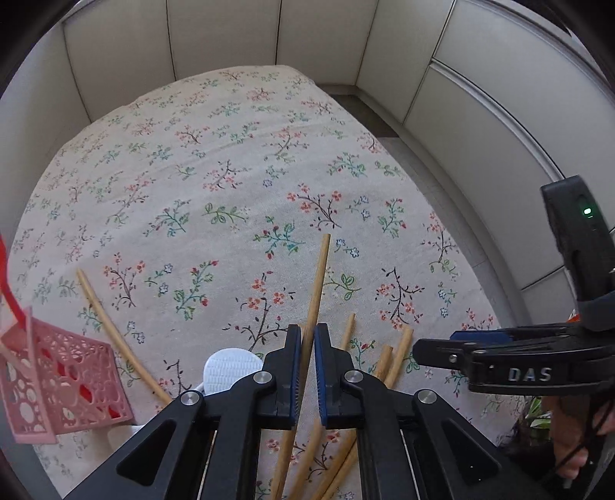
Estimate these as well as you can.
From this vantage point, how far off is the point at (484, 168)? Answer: 52.6 cm.
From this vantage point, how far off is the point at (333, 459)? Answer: 14.1 cm.
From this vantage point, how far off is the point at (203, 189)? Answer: 22.3 cm.
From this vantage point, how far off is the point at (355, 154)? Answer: 27.1 cm.
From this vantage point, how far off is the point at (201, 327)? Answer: 16.9 cm.
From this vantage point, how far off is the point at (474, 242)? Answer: 67.8 cm.
